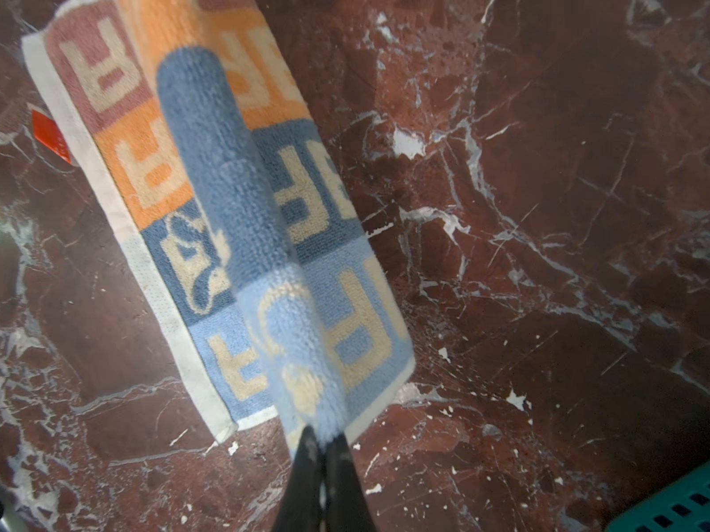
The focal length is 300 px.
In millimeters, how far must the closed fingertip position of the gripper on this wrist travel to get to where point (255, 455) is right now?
120

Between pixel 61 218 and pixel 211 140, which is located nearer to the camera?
pixel 211 140

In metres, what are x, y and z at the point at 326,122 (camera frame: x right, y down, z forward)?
(-0.018, -0.081, 0.181)

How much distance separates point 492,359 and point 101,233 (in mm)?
254

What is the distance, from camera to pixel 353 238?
14.7 cm

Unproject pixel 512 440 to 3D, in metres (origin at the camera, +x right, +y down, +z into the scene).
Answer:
(0.093, 0.098, 0.193)

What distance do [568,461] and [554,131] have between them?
18.3 centimetres

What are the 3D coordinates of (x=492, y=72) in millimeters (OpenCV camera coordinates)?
(78, -106, 187)

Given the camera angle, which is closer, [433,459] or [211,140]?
[211,140]

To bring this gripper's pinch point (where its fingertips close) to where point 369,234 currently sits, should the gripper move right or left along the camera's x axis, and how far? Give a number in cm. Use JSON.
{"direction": "right", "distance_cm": 2.1}

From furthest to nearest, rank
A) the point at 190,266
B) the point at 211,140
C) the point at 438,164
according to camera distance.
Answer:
the point at 438,164, the point at 190,266, the point at 211,140

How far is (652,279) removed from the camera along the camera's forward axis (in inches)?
7.72

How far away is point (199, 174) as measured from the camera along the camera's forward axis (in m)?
0.09

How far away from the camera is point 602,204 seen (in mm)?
193

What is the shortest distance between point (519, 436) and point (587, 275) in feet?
0.32

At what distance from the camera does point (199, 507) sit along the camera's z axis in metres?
0.18

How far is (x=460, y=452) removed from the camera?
0.628ft

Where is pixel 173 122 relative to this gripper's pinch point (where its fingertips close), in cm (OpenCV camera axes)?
(-4.8, -9.6, 0.1)

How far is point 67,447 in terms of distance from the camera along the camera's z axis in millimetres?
174

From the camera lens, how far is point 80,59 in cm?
15.9

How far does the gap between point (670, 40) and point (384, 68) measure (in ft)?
0.52

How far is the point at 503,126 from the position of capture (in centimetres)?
18.8

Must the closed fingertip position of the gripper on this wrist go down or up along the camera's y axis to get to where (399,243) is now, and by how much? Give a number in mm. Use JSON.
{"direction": "up", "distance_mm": 64}

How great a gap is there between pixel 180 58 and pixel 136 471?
0.22 metres

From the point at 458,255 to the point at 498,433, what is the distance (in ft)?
0.34

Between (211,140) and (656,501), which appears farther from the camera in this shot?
(656,501)

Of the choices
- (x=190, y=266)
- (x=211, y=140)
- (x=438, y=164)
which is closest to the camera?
(x=211, y=140)
